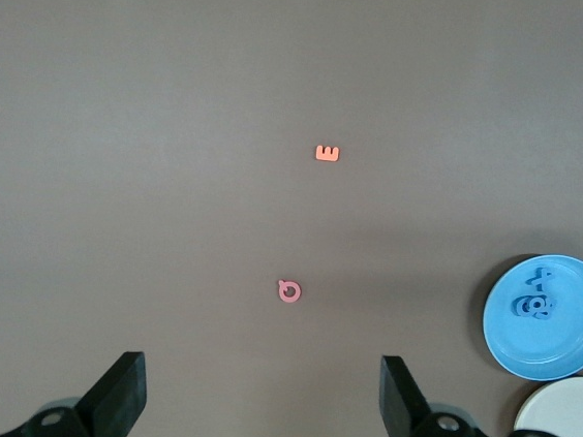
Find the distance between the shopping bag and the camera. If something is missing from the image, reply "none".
none
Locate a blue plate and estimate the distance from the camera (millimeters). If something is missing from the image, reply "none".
(564,339), 624 mm
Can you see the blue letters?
Yes
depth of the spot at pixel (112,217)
Approx. 600 mm
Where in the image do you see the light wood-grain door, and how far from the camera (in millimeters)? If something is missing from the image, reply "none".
none
